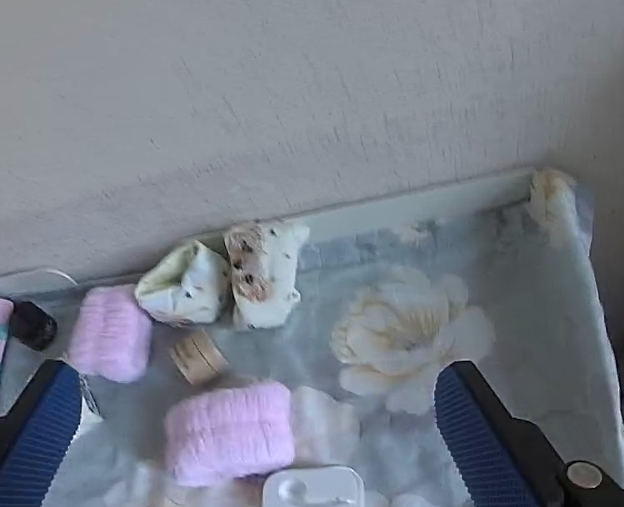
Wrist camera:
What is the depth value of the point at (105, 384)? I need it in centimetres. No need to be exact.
Approx. 33 centimetres.

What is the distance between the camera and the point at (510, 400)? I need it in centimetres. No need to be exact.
Approx. 27 centimetres.

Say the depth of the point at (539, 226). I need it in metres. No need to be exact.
Approx. 0.30 metres.

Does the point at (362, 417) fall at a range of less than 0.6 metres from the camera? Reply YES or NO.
YES.

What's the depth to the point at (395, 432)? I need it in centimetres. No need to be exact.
Approx. 27 centimetres.

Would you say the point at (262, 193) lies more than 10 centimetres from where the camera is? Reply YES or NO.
YES.

